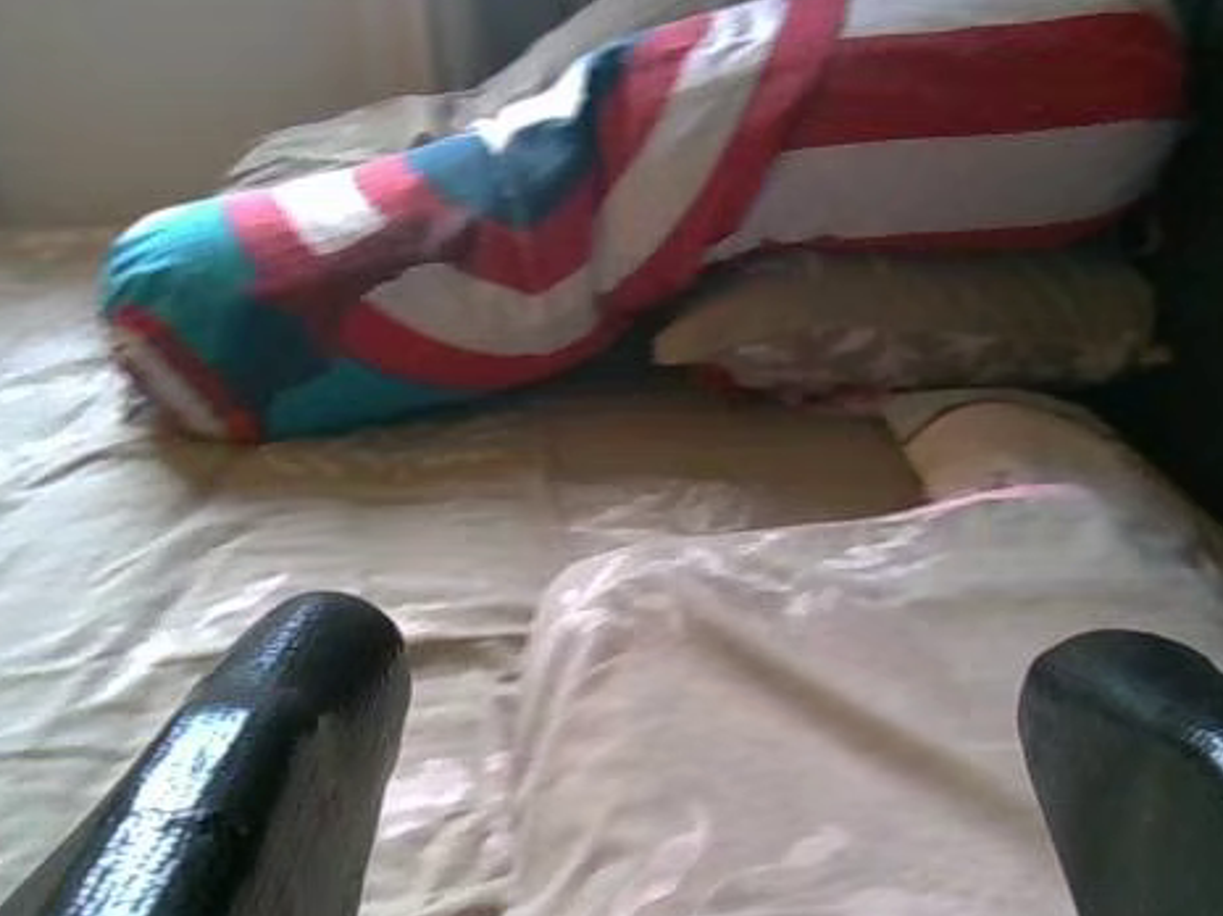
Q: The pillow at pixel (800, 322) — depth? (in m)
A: about 0.831 m
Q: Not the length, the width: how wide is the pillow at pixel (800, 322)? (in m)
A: about 0.103 m
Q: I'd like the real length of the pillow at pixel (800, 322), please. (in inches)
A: about 15.4 in
